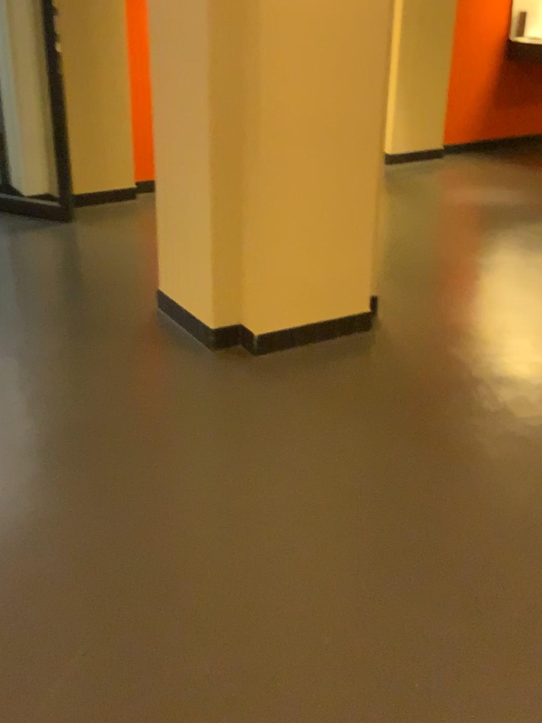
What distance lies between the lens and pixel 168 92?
3159mm

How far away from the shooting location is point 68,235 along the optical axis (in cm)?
480

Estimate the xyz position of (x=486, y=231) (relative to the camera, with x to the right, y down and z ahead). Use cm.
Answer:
(129, -78, 499)

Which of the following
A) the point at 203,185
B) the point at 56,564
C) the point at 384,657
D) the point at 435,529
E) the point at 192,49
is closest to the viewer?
the point at 384,657

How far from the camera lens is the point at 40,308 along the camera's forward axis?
3.72 metres

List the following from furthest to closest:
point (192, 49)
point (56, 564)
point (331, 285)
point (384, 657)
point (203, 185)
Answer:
point (331, 285) → point (203, 185) → point (192, 49) → point (56, 564) → point (384, 657)

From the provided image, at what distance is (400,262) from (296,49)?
5.69 feet

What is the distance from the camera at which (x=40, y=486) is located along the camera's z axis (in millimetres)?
2453

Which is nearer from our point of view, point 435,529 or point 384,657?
point 384,657

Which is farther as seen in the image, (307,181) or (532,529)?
(307,181)

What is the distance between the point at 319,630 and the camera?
6.42 ft

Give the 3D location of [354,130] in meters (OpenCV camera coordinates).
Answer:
(0.32, -0.88, 3.14)

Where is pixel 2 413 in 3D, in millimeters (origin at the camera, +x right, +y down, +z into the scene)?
(-929, 179, 2842)

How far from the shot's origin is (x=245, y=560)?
7.14 feet

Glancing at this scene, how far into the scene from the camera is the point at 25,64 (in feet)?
15.3

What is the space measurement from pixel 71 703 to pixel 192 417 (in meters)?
1.23

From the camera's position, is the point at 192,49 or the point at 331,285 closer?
the point at 192,49

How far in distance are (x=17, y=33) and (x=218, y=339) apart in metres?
2.49

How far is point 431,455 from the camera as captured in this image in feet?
8.72

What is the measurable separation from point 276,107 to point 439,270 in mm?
1656

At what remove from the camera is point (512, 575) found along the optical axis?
84.8 inches

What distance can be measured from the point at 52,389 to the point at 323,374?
1.01m

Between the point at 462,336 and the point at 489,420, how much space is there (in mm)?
717
